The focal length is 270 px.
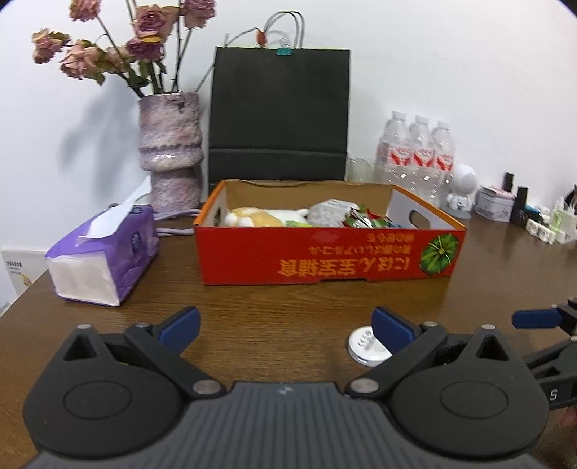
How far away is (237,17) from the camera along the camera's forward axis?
0.432 meters

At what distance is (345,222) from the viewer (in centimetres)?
38.0

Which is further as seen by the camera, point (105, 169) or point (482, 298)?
point (105, 169)

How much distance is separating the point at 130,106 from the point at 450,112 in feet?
2.588

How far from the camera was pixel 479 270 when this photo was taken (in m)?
0.332

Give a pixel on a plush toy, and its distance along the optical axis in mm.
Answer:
(252, 217), 292 mm

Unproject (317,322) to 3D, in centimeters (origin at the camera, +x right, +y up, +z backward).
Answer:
(2.8, -7.5, -24.3)

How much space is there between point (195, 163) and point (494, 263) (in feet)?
1.866

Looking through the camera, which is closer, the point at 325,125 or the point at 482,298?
the point at 482,298

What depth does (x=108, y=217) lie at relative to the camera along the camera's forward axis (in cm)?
24.7

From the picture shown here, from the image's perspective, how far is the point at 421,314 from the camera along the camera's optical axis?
251 millimetres

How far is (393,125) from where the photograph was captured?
0.521 m

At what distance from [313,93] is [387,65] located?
0.793ft

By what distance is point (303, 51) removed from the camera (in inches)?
15.75

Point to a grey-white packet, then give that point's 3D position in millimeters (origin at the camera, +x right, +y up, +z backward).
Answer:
[330,213], at (67, 44, -409)

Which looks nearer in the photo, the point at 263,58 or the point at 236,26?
the point at 263,58

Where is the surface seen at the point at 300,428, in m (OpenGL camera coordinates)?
(0.003, -0.038, -0.045)

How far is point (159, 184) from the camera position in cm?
47.6

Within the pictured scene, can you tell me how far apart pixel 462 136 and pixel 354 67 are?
337mm
